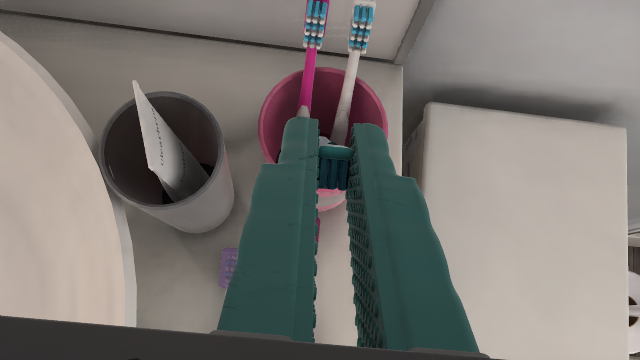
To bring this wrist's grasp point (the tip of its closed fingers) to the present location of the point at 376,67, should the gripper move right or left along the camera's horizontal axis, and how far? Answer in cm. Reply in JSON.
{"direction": "right", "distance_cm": 4.3}

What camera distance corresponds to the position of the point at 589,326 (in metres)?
0.498

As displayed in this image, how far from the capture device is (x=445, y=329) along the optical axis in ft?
0.332

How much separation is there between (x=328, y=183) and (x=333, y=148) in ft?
0.038

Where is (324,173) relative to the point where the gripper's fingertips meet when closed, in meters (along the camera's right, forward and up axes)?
(-0.003, -0.022, -0.008)

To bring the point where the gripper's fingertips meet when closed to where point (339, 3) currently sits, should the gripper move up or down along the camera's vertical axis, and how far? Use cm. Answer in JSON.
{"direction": "up", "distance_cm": 11.3}

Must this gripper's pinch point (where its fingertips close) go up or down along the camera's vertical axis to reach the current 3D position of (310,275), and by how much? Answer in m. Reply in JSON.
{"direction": "down", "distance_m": 0.029}

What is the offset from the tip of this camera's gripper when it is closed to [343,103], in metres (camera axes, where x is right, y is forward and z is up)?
(0.010, 0.153, 0.038)

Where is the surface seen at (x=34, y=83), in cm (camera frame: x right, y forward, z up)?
(-16.2, 32.7, 5.5)

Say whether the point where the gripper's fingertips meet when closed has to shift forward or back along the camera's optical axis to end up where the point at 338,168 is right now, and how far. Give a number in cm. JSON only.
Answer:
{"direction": "back", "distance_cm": 2.0}

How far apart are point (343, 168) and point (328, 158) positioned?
0.037 feet

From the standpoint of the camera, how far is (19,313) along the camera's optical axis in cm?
39.8

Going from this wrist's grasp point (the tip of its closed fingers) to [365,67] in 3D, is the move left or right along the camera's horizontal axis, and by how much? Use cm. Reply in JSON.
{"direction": "right", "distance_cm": 3.4}

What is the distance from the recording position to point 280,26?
17.56 inches

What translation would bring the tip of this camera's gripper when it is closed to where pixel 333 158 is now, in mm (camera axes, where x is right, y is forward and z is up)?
(0, -22, -3)

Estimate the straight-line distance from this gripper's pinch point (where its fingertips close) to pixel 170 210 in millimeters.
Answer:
139

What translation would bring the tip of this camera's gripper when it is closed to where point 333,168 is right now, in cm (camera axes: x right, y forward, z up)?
(0.0, -2.2, -0.7)

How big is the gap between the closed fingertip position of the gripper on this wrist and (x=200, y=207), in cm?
15.4

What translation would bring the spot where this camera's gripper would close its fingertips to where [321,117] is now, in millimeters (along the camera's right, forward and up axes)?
(-3, 225, 37)
